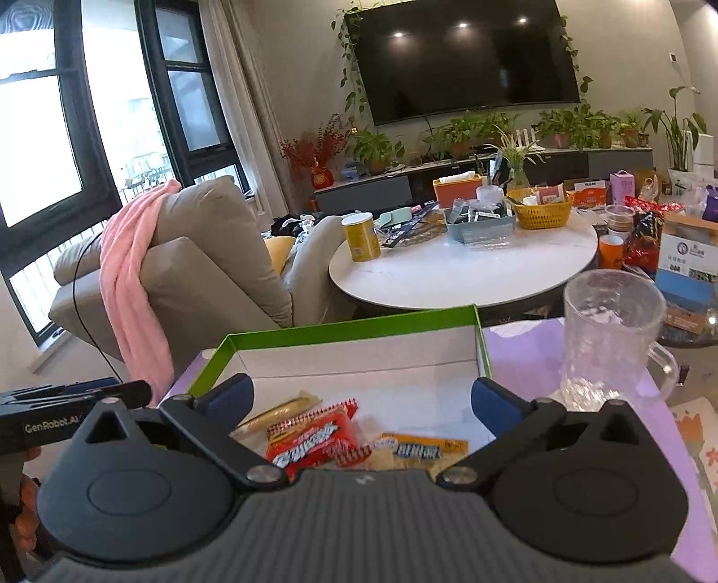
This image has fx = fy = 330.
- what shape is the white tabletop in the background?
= The white tabletop is round.
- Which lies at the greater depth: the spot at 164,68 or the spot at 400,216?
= spot at 164,68
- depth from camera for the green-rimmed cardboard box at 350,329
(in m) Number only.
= 0.335
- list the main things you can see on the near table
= Open box with snack packets, clear mug
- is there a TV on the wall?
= Yes, a big dark TV is mounted on the back wall.
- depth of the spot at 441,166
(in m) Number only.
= 2.093
